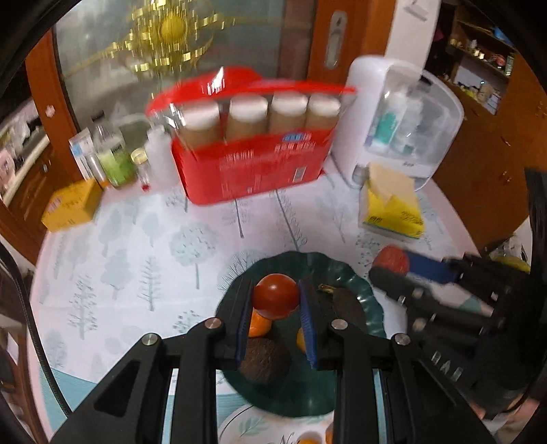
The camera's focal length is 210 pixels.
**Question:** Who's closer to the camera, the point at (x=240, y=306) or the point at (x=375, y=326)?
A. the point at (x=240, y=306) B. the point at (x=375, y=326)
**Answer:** A

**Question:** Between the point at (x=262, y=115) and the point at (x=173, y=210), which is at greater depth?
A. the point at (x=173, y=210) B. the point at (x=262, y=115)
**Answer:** A

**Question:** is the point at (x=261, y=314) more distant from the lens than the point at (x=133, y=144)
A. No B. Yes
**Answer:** A

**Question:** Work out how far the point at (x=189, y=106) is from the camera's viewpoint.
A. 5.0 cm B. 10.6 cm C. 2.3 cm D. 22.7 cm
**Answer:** D

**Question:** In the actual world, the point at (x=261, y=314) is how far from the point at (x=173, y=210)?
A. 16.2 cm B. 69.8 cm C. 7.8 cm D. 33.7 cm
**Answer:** D

